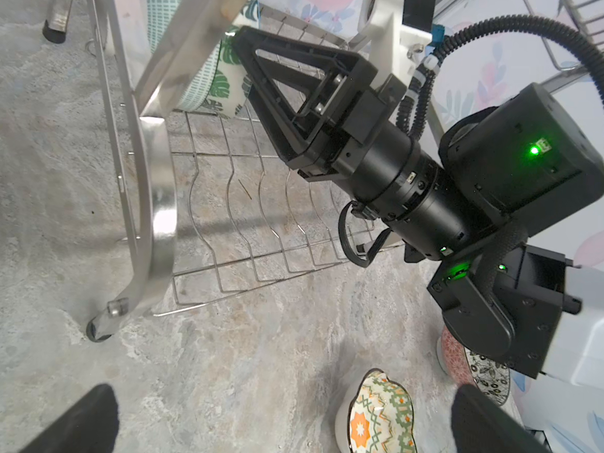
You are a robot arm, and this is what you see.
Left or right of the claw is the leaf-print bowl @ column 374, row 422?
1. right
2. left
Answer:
1. right
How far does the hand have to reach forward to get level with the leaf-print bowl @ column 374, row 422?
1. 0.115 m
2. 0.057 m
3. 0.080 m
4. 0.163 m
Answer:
4. 0.163 m
